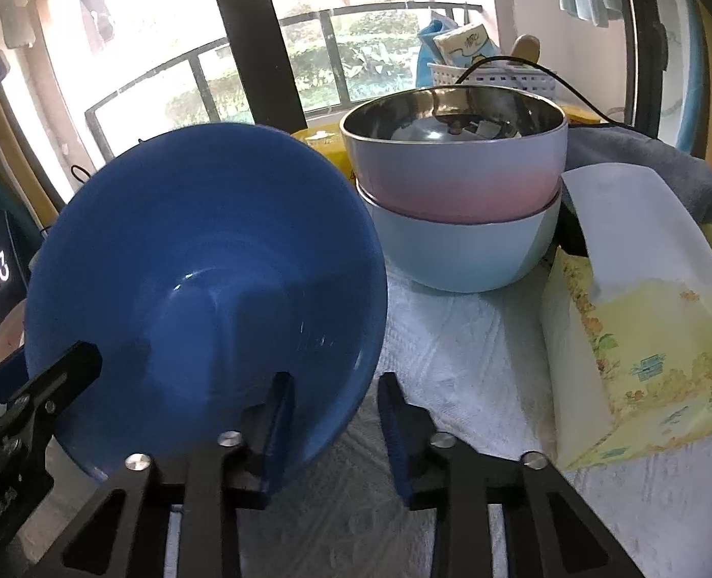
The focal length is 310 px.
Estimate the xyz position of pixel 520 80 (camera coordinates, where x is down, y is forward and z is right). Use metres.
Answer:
(-0.169, 0.186, 0.136)

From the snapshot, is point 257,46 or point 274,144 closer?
point 274,144

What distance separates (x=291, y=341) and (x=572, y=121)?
33.9 cm

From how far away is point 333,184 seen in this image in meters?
0.12

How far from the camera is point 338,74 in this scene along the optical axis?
1494 mm

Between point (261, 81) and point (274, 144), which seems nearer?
point (274, 144)

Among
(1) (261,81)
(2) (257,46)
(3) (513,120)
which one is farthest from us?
(1) (261,81)

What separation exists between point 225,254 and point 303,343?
0.229 feet

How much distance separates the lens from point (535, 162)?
0.330 feet

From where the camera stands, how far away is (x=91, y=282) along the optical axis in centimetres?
13.0

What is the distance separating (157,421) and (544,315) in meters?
0.21

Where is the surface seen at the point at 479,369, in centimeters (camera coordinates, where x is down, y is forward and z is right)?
(4.0, 14.6, 6.2)

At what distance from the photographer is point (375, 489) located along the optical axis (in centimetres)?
11.5

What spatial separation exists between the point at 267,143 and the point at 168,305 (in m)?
0.11

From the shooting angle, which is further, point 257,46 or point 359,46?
point 359,46

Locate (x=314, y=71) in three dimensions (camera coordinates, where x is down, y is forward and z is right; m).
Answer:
(-1.246, 1.465, -0.215)

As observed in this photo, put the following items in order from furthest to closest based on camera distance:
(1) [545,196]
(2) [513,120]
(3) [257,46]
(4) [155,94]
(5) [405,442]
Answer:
1. (4) [155,94]
2. (3) [257,46]
3. (2) [513,120]
4. (1) [545,196]
5. (5) [405,442]

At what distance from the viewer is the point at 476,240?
126 millimetres

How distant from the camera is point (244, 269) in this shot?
0.16m

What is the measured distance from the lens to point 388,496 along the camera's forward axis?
111mm

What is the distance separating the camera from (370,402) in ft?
0.48

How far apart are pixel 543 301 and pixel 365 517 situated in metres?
0.14

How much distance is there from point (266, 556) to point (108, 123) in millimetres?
2156
